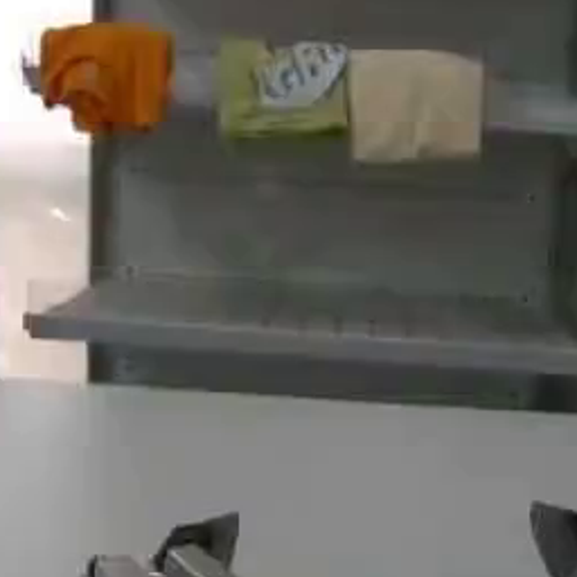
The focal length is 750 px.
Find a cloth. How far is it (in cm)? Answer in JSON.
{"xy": [418, 89], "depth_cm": 107.0}
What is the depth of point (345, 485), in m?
0.47
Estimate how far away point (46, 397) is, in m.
0.59
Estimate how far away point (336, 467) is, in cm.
49.3
